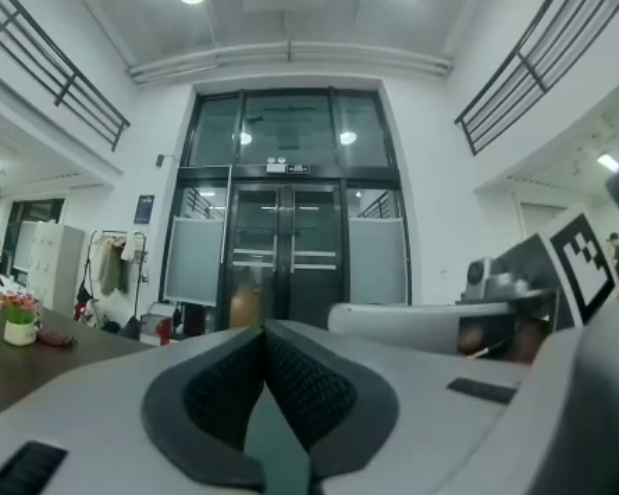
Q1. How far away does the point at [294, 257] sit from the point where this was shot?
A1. 2.76 meters

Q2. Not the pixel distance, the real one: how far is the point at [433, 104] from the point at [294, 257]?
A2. 3.57 meters

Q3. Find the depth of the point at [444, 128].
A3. 3.01 meters

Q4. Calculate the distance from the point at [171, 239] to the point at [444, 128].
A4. 4.69 meters

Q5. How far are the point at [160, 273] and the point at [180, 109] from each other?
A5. 2.72 meters

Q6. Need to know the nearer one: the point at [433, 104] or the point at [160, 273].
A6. the point at [160, 273]

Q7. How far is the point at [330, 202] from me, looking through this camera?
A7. 2.92 meters

